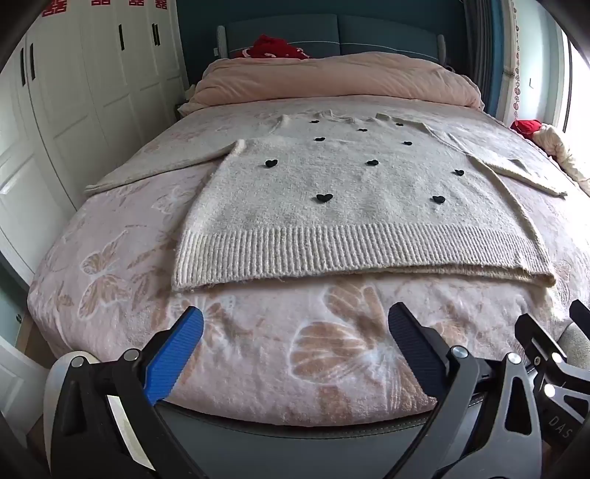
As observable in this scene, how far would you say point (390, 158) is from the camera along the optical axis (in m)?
0.368

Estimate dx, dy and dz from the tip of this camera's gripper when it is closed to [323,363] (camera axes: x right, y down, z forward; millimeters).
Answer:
(21, 57, 22)

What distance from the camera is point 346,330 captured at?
169 mm

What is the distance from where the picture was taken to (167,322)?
176mm

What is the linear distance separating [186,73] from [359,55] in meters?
1.570

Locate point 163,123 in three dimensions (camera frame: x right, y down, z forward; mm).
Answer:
(-1026, -910, 1376)

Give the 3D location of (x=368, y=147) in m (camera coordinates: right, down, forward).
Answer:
(0.143, -0.182, 0.404)

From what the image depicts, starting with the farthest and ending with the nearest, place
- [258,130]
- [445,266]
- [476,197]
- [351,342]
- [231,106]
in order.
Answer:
[231,106], [258,130], [476,197], [445,266], [351,342]

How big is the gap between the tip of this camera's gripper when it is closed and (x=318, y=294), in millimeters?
65

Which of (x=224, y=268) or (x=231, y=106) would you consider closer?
(x=224, y=268)

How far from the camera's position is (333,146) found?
41.2 cm

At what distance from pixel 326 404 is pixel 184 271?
17.8 centimetres

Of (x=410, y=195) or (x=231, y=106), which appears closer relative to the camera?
(x=410, y=195)

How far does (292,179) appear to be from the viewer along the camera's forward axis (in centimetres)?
32.9

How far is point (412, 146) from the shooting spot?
41.1cm

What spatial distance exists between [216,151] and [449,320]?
483 millimetres

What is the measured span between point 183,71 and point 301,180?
7.040ft

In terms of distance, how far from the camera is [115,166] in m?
0.983

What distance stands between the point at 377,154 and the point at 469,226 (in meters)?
0.215

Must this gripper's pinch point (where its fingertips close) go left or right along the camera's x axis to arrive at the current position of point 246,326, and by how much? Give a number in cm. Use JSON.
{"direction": "left", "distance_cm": 4.0}

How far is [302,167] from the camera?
0.354 m

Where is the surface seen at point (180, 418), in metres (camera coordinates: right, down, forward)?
(-0.091, 0.141, 0.122)

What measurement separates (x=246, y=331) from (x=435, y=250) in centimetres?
20.2

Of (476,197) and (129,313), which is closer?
(129,313)

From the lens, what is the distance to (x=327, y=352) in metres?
0.158

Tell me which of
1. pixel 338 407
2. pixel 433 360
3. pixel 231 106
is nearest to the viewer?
pixel 433 360

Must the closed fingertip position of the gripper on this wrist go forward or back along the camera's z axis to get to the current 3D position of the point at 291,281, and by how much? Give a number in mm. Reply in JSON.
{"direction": "forward", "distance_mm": 73}
